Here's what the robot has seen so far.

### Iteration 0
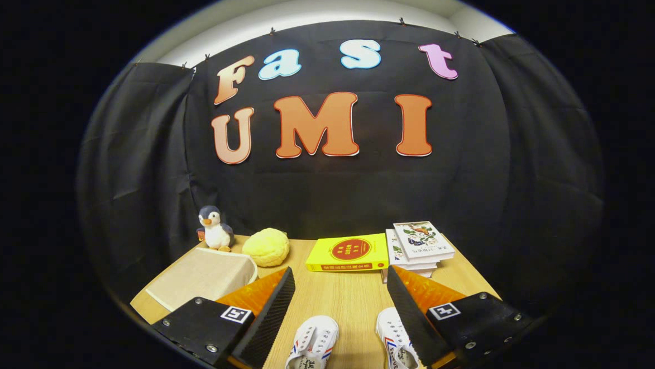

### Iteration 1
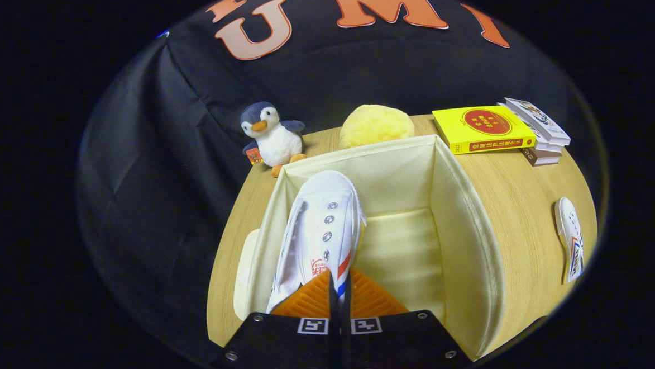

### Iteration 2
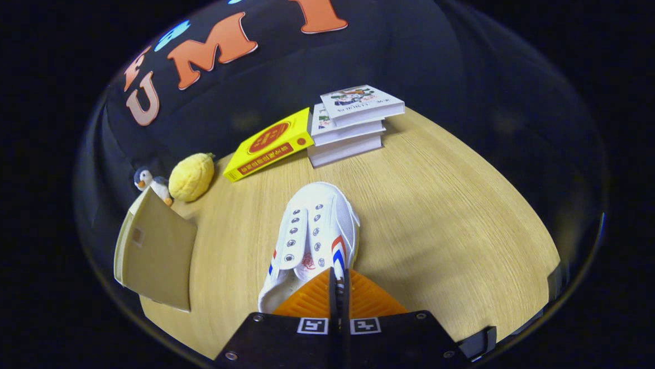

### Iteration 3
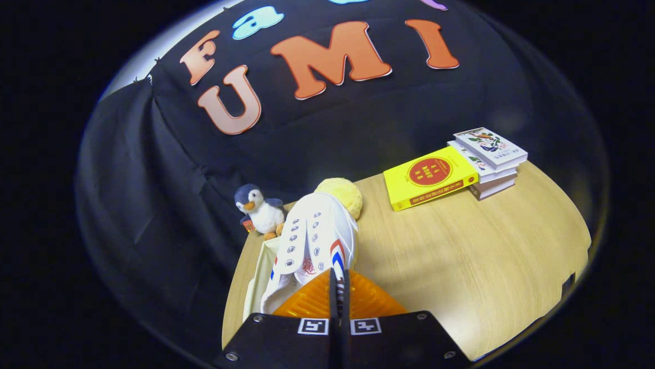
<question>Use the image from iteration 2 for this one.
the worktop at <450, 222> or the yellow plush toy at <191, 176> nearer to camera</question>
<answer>the worktop</answer>
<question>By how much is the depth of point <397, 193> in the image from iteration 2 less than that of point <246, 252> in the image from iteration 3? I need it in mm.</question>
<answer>354 millimeters</answer>
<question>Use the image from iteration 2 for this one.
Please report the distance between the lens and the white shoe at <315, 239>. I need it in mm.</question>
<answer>169 millimeters</answer>
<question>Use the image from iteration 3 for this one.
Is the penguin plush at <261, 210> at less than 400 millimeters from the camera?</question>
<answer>no</answer>
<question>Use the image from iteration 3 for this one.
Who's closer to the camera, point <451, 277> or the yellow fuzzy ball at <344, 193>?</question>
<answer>point <451, 277></answer>
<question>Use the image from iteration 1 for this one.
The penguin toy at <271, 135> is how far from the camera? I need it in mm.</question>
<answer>455 millimeters</answer>
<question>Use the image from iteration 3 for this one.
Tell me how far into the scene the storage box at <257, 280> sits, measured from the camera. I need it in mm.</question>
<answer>281 millimeters</answer>
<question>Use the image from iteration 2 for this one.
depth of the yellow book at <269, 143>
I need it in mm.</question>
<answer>425 millimeters</answer>
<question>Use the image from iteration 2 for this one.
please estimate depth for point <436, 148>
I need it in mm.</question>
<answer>320 millimeters</answer>
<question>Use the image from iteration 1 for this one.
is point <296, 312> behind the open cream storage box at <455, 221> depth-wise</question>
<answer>no</answer>
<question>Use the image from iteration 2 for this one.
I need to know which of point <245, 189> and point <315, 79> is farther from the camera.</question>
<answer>point <315, 79></answer>
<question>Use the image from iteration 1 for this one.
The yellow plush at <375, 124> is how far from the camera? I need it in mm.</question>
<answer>331 millimeters</answer>
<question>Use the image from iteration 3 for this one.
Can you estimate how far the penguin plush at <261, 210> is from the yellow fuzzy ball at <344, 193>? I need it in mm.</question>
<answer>310 millimeters</answer>
